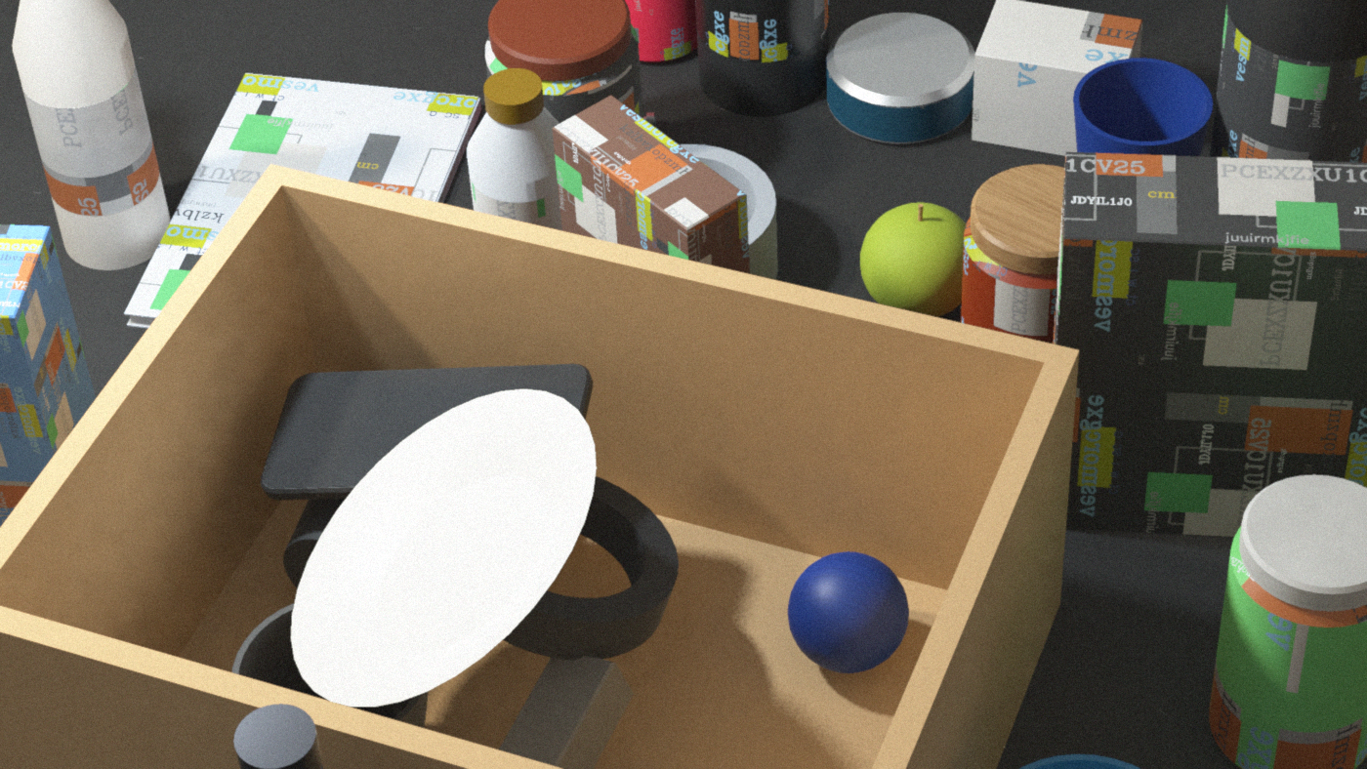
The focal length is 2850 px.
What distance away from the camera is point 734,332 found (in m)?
1.309

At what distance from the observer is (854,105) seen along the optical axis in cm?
160.8

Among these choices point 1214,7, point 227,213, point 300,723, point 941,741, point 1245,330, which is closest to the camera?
point 300,723

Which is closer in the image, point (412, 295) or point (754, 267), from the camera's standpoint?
point (412, 295)

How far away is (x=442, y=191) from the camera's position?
1.598 meters

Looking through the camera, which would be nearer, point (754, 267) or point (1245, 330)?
point (1245, 330)

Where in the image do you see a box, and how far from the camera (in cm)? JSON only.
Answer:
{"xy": [1041, 71], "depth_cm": 157.0}

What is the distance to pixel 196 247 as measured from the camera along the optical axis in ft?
5.150

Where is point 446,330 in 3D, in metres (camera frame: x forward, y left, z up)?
(1.384, 0.115, 0.026)

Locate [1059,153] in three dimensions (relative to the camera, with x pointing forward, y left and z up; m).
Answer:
(1.606, -0.212, 0.130)

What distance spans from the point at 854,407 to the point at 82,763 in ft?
1.249

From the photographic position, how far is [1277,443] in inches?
53.09

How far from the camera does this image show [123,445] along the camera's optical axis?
1266 millimetres

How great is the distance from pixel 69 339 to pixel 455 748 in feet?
1.087

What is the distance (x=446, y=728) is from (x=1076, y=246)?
14.45 inches

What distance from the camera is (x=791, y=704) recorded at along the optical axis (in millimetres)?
1332

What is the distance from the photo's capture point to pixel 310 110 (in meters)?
1.650

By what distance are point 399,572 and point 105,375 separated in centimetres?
30.8
